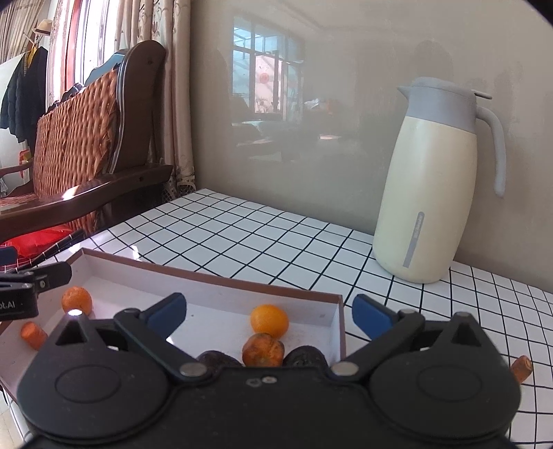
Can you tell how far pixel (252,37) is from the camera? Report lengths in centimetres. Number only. 43.7
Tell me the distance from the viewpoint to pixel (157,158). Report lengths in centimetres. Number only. 63.1
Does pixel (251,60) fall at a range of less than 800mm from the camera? Yes
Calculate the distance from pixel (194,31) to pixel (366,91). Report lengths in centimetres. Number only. 47.6
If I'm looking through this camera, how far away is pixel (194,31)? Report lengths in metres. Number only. 0.496
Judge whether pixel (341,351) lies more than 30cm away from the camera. No
